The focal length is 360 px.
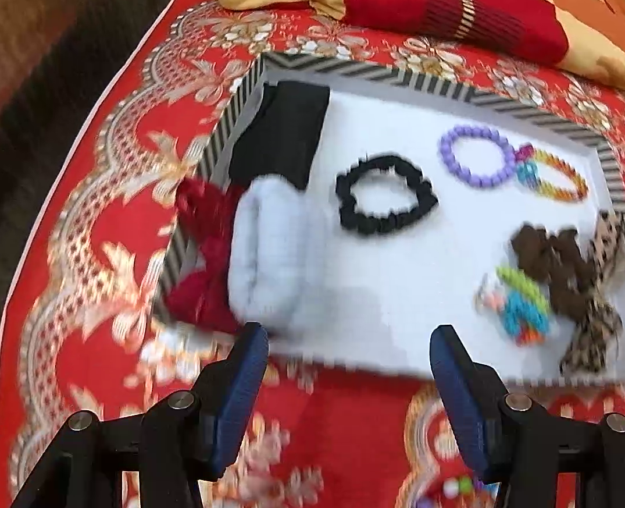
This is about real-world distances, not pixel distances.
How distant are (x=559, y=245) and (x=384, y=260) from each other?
127mm

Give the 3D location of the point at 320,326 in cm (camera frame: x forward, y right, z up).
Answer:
(20.7, 0.4, -4.2)

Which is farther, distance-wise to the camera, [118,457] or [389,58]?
[389,58]

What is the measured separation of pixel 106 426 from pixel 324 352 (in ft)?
0.462

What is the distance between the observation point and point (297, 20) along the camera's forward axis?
34.3cm

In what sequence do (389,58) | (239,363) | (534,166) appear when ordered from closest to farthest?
1. (239,363)
2. (534,166)
3. (389,58)

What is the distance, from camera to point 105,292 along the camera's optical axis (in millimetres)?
216

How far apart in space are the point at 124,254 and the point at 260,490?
0.577 ft

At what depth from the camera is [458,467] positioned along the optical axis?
0.173m

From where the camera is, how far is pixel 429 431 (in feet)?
0.602

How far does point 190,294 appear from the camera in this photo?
186 millimetres

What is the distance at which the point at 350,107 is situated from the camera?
279 mm

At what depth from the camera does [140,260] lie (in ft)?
0.741

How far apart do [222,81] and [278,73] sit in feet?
0.189

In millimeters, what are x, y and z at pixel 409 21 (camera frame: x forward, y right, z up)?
(318, 98, 251)

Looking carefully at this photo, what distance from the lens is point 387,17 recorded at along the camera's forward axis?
12.60 inches

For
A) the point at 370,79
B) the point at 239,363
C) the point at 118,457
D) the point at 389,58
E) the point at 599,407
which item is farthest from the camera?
the point at 389,58

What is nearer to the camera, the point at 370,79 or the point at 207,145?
the point at 207,145

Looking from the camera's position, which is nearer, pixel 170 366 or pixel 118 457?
pixel 118 457

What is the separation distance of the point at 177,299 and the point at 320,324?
3.27 inches

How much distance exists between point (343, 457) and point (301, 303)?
9.2 cm

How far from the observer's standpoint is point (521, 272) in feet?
0.689

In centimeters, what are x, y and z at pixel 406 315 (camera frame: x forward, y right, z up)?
(21.1, 5.6, -3.8)
